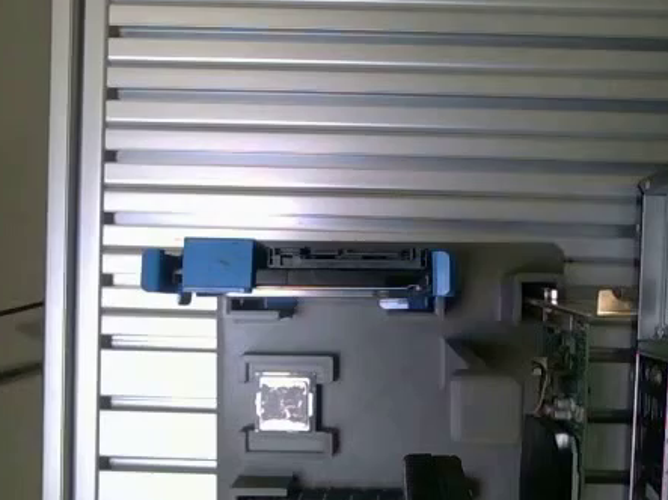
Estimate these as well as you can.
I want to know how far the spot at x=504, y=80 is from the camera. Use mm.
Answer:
approx. 375 mm
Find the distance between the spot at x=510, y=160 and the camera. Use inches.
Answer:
approx. 14.7 in
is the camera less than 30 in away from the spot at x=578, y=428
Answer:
yes
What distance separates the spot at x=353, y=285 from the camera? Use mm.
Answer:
approx. 225 mm
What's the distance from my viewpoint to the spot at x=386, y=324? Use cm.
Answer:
approx. 36.8 cm
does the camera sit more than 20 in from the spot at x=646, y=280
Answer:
no
